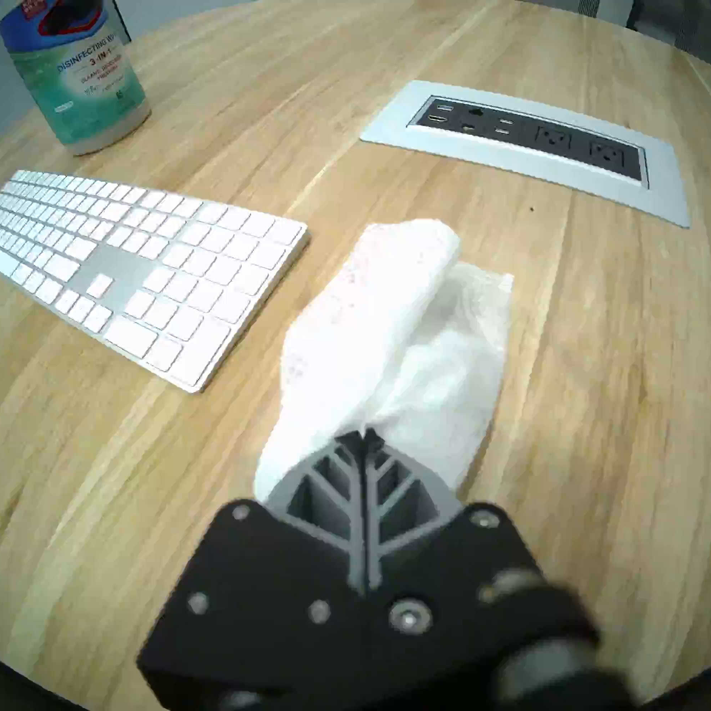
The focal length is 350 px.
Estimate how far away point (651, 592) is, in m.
0.104
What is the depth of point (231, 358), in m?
0.172
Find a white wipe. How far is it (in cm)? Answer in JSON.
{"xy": [395, 351], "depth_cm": 13.8}
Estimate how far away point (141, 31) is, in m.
1.291
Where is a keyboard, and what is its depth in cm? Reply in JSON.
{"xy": [163, 275], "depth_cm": 19.8}
